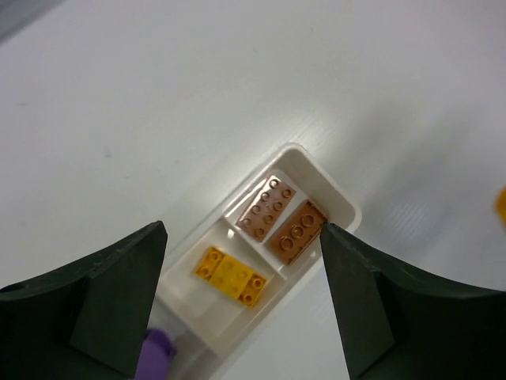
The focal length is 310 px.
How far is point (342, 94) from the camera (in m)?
0.35
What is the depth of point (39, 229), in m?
0.29
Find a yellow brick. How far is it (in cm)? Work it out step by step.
Location: (231, 276)
Edge pixels: (201, 259), (259, 294)
Size in pixels = sqrt((259 - 201)**2 + (294 - 259)**2) = 68 px
True size ~ 6.3 cm
Depth = focal length * true size / size in pixels = 310 * 6.3 / 68 = 28.7 cm
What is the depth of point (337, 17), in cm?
36.0
